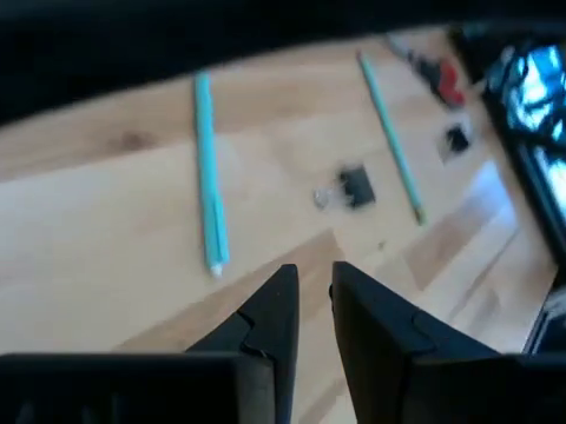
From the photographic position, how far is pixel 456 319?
366 millimetres

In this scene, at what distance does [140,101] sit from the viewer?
21.9cm

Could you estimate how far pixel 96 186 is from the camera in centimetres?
19.0

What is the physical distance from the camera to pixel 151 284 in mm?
193

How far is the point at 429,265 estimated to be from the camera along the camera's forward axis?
36.3cm

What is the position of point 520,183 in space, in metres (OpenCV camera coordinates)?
(0.373, -0.045, 0.596)

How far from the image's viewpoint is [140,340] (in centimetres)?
18.2

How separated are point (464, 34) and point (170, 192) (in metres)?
0.568

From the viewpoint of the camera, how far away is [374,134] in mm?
366

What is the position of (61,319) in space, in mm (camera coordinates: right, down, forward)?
(-96, 47, 164)

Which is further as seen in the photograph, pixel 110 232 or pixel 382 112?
pixel 382 112

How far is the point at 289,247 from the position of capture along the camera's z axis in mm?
258

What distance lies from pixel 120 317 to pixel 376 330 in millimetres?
148

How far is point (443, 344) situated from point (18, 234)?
6.85 inches

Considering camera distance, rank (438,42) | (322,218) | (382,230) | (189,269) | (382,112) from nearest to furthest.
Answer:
(189,269), (322,218), (382,230), (382,112), (438,42)

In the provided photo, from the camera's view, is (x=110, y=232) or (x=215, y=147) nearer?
(x=110, y=232)

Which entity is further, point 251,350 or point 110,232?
point 110,232

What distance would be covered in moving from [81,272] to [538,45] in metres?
0.639

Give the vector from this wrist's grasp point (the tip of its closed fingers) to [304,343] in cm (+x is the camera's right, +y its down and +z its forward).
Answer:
(0.4, 6.4, 13.3)

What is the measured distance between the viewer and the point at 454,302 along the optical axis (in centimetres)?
37.2

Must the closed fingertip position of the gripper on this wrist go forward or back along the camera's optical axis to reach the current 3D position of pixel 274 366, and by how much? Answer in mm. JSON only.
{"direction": "back", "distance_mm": 55}

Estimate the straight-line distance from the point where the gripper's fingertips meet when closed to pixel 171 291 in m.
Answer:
0.114

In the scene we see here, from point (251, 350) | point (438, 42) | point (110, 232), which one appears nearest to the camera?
point (251, 350)

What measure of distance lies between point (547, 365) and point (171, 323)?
18.4 centimetres

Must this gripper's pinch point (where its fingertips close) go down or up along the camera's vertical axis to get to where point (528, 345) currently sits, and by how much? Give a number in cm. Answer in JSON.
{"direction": "down", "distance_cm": 14.1}

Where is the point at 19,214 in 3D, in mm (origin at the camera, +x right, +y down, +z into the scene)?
(-116, 1, 166)

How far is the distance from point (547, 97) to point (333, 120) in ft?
1.367
